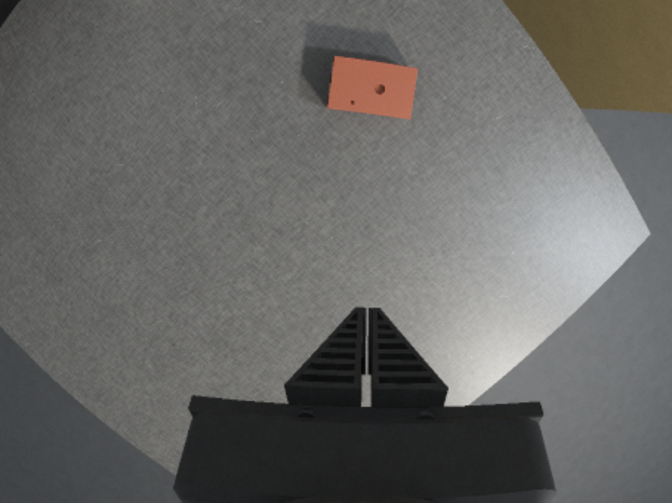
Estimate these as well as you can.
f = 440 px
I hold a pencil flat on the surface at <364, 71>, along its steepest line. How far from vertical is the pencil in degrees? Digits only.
90
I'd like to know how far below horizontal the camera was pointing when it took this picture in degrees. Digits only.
72
